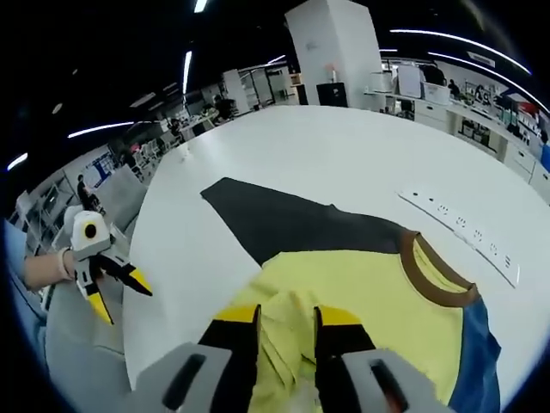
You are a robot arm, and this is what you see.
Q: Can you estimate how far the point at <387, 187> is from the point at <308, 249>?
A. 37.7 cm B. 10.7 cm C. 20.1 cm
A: C
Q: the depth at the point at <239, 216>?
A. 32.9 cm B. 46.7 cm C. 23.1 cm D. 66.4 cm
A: A
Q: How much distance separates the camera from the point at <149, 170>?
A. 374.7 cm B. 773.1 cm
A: A
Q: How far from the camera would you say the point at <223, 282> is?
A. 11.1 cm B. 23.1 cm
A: B
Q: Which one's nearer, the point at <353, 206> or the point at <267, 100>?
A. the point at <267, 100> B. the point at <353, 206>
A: B
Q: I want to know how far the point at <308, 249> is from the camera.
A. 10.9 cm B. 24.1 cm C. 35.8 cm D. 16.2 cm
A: B
